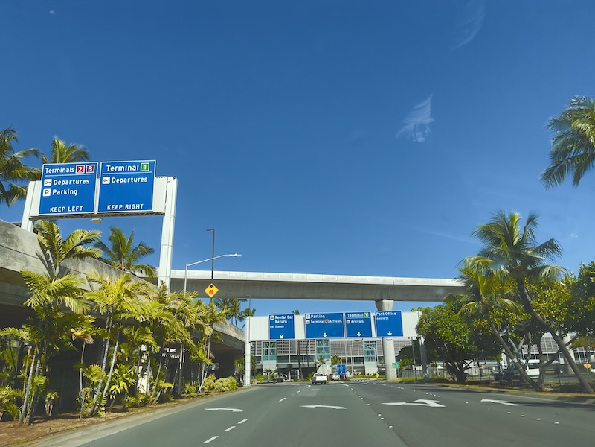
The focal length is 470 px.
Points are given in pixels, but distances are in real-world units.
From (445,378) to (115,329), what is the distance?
48.9m

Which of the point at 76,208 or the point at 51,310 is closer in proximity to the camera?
the point at 51,310

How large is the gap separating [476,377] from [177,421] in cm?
5417

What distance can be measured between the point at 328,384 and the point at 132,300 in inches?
1663

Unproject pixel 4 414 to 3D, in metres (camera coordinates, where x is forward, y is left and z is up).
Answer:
(15.55, 9.71, -6.31)

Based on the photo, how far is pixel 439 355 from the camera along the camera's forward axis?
2073 inches

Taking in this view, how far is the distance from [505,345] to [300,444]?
2852 cm

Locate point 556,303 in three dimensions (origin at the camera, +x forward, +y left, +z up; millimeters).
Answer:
(30312, -16714, -5156)

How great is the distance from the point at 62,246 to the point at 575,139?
20572mm

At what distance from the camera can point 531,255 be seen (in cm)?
2652

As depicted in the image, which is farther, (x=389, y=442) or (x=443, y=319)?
(x=443, y=319)

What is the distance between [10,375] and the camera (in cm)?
1455

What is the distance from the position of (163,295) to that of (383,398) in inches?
489

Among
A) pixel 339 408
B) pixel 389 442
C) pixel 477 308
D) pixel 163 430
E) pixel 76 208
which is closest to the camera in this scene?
pixel 389 442

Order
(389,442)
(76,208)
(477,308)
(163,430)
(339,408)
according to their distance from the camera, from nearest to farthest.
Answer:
(389,442)
(163,430)
(339,408)
(76,208)
(477,308)

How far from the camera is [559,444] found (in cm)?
927

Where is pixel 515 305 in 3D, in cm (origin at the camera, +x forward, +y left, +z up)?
(3180, -1472, -556)

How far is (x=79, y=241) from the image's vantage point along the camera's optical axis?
14.5 meters

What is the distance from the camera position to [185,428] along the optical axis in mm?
13234

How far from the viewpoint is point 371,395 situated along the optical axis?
26.9 metres

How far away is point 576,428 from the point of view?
38.3ft

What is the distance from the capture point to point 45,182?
2459 centimetres
